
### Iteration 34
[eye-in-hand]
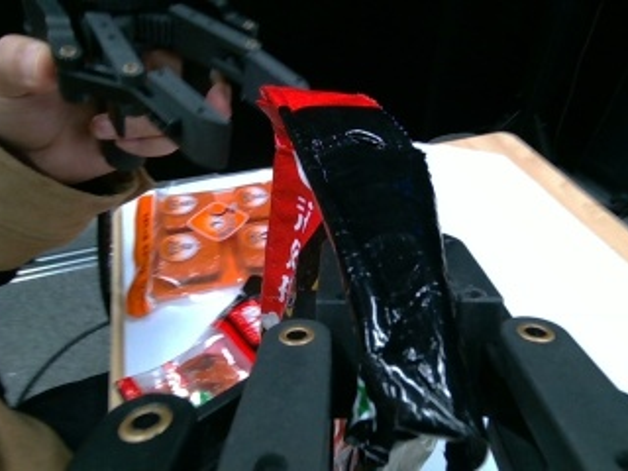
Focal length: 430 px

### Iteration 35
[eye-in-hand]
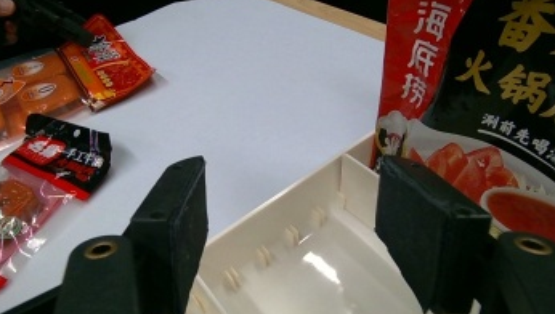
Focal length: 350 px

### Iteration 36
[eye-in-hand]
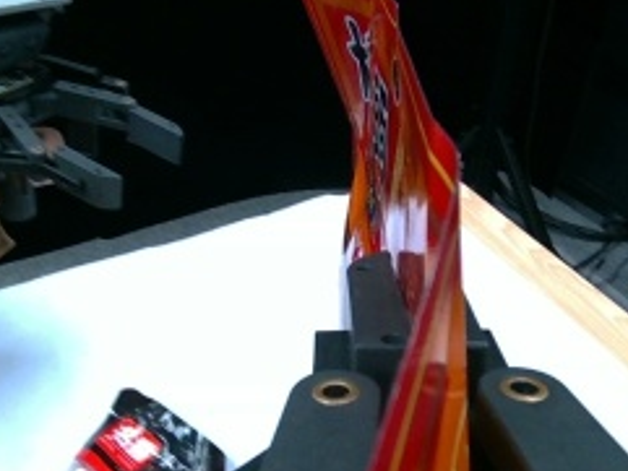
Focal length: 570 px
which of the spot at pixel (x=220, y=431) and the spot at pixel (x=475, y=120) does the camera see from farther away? The farther one is the spot at pixel (x=475, y=120).
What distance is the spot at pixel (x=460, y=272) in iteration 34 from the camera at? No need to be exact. It's 87 mm away.
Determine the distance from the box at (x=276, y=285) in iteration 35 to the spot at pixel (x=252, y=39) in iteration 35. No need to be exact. About 353 mm, straight-line.
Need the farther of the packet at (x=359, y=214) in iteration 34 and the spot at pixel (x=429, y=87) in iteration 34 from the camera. The spot at pixel (x=429, y=87) in iteration 34 is the farther one.
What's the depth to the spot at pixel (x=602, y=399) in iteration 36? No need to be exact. Roughly 447 mm from the viewpoint.
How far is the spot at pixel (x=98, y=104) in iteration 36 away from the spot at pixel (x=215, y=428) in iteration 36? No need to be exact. Just about 249 mm.
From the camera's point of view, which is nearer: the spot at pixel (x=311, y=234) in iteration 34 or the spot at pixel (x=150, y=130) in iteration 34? the spot at pixel (x=311, y=234) in iteration 34
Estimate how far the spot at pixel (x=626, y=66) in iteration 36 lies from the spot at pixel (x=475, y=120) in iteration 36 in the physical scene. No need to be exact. I'd say 415 mm.
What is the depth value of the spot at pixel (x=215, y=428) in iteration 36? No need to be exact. Roughly 439 mm.
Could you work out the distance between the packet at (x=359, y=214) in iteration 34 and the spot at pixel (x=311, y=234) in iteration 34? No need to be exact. About 67 mm apart.
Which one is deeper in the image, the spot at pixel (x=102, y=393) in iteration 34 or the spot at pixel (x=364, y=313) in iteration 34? The more distant is the spot at pixel (x=102, y=393) in iteration 34.
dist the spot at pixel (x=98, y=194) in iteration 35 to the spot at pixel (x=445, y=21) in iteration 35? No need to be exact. Close to 289 mm.
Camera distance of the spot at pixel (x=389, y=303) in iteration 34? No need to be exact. Close to 76 mm.
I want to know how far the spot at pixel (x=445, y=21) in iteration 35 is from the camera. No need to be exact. About 176 mm from the camera.
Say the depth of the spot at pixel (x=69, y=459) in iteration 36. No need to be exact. 421 mm.
